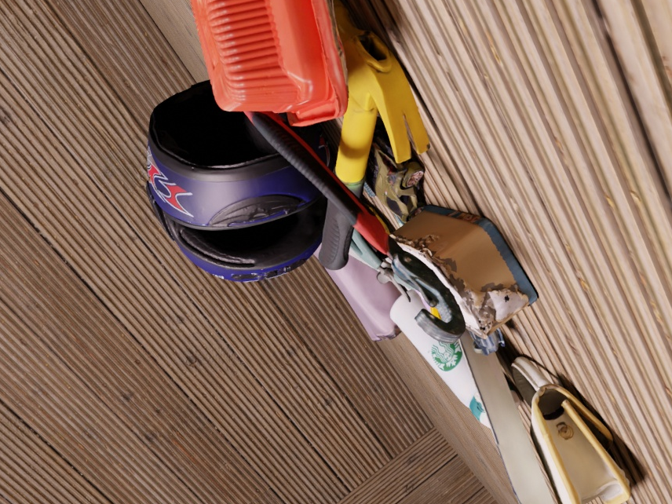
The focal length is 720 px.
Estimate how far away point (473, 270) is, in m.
0.618
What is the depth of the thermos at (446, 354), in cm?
98.3
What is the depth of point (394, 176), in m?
0.667
